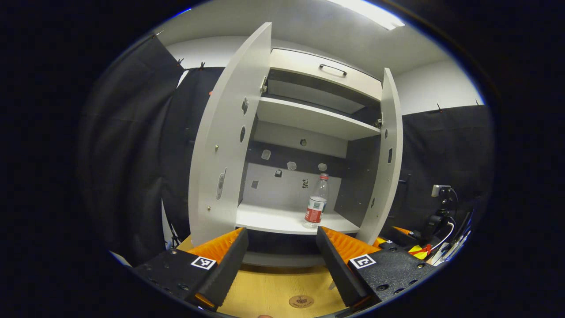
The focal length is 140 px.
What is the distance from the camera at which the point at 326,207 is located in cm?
70.2

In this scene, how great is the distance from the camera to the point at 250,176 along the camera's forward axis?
25.85 inches

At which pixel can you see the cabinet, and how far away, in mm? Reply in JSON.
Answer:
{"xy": [308, 119], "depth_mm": 537}

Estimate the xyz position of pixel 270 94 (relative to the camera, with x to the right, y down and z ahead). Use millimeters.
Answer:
(-56, -397, 659)

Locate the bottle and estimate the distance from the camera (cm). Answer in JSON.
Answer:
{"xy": [316, 202], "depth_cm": 42.5}

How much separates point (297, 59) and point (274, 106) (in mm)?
252

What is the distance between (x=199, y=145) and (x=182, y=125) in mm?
906

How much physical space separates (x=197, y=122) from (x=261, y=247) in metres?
0.92

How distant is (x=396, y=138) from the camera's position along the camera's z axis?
34.8 centimetres

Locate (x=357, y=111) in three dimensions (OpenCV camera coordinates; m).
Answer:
(0.406, -0.300, 0.632)

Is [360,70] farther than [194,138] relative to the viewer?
No

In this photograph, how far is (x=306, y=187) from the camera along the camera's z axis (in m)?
0.69

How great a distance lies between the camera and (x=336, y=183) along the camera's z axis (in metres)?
0.71

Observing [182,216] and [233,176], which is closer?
[233,176]

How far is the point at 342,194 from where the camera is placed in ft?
2.17

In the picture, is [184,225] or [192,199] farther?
[184,225]

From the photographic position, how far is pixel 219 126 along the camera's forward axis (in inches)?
6.49

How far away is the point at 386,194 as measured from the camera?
0.36 metres

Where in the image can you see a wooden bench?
(273, 286)

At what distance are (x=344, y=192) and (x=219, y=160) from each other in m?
0.63
